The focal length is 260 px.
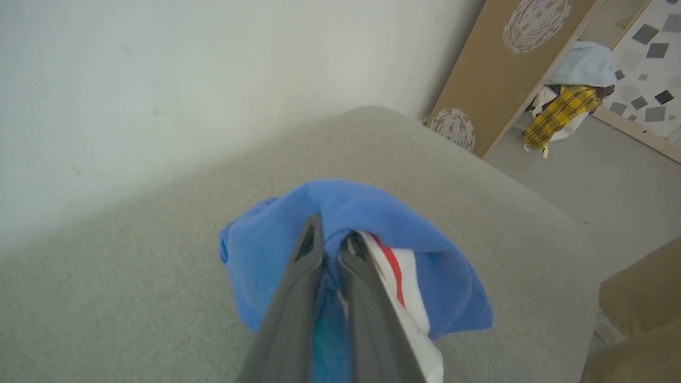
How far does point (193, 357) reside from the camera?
213 mm

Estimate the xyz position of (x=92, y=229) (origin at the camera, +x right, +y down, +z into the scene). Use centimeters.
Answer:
(-29.3, 5.2, 30.1)

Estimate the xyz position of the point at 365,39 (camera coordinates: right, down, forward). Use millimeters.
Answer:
(59, -321, 570)

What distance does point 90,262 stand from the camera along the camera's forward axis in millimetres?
267

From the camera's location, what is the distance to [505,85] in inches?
29.89

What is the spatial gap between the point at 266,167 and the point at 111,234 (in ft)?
0.658

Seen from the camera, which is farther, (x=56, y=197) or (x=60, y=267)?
(x=56, y=197)

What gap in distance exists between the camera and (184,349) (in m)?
0.216

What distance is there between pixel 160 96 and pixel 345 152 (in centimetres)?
27.6

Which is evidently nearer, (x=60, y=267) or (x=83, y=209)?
(x=60, y=267)

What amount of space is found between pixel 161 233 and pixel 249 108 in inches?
10.53

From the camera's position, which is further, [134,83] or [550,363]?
[134,83]

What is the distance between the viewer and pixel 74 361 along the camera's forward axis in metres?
0.200

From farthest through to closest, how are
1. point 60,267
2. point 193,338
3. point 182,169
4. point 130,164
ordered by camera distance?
point 182,169, point 130,164, point 60,267, point 193,338

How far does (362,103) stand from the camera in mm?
730

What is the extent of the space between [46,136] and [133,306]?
233 mm

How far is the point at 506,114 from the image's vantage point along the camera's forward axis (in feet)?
2.608

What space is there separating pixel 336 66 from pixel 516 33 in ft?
1.684

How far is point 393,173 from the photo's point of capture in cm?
40.5

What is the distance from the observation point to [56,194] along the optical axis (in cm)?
33.1

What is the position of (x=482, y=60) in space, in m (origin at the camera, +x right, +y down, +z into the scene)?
(0.431, -0.374, 0.771)

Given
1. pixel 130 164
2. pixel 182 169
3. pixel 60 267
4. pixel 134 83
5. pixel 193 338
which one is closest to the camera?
pixel 193 338

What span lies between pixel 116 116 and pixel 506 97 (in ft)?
3.026
